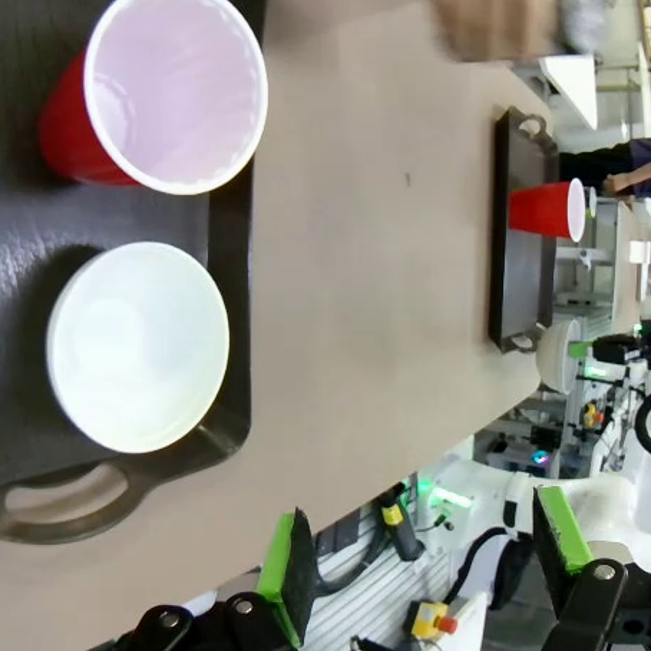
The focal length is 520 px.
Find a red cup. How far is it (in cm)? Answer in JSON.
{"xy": [549, 211], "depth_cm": 78.5}
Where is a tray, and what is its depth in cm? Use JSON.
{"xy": [20, 230], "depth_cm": 22.6}
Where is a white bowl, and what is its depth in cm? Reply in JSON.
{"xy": [138, 330], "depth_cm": 29.4}
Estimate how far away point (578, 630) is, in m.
0.077
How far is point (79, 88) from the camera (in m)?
0.160
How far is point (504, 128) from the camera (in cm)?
74.3
